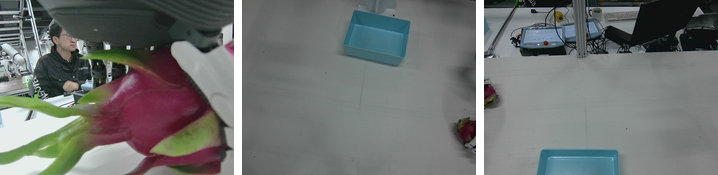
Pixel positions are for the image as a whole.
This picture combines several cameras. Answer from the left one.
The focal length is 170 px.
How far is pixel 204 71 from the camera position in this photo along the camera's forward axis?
7.5 centimetres

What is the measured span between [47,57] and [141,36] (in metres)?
1.335

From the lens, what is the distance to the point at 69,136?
0.112 metres

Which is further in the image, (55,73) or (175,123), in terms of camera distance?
(55,73)

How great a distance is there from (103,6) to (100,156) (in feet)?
0.574

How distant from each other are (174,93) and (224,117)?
1.03 inches

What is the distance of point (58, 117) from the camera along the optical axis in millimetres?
122

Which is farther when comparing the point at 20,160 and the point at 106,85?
the point at 20,160

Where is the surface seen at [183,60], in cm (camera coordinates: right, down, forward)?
(3.1, -1.3, 8.1)

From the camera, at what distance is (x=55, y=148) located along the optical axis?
0.122m

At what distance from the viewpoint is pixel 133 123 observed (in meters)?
0.105

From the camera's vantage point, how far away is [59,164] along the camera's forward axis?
0.103 meters

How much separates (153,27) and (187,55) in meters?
0.020

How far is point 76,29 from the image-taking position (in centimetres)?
8.7

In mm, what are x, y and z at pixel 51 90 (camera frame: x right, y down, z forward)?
(-483, 28, 1233)

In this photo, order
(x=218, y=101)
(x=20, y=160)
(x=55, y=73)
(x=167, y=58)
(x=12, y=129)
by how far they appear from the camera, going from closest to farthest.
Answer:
(x=218, y=101), (x=167, y=58), (x=20, y=160), (x=12, y=129), (x=55, y=73)
